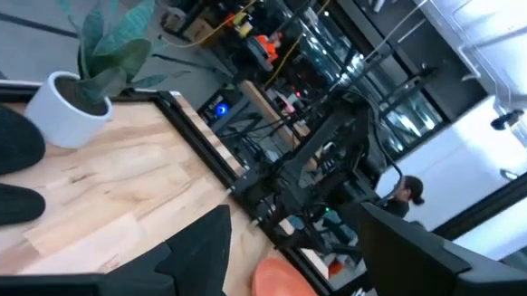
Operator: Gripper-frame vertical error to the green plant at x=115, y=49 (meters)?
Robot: Up by 0.068 meters.
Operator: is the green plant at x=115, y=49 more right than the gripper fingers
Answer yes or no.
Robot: No.
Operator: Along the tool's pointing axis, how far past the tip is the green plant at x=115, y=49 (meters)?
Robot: 0.304 meters.
